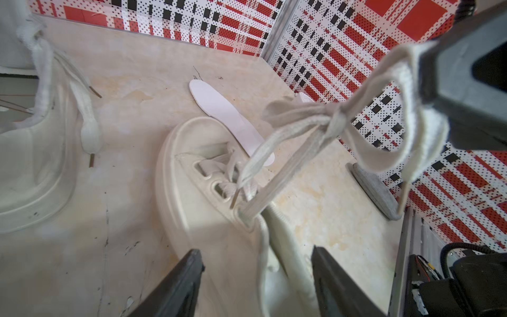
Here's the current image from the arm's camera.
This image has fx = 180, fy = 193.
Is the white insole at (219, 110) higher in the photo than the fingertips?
yes
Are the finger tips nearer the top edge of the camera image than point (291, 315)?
yes
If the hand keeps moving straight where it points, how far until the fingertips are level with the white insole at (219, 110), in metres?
0.32
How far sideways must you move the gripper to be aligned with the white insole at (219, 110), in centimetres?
left by 8
